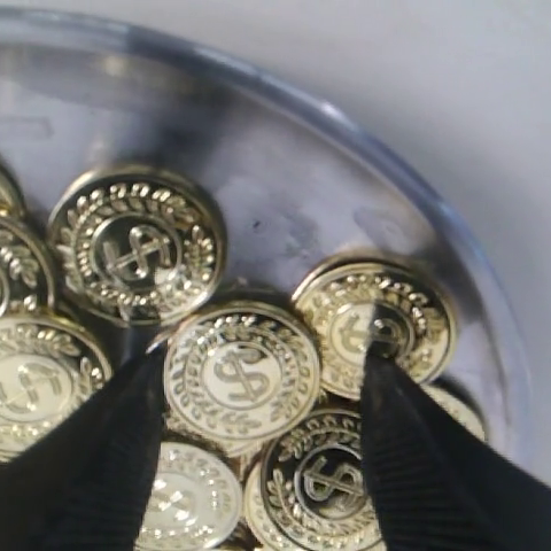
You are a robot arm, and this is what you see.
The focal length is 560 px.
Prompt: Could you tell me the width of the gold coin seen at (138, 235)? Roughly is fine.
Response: 3 cm

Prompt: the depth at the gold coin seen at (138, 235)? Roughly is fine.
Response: 11 cm

